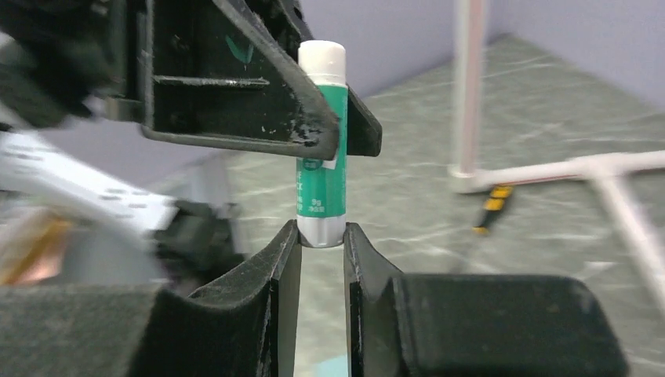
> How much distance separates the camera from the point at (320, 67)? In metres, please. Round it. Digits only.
0.12
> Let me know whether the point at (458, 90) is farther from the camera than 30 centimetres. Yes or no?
yes
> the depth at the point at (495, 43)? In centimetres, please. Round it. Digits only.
77
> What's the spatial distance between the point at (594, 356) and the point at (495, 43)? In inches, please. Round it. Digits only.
35
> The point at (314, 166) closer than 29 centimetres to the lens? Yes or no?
yes
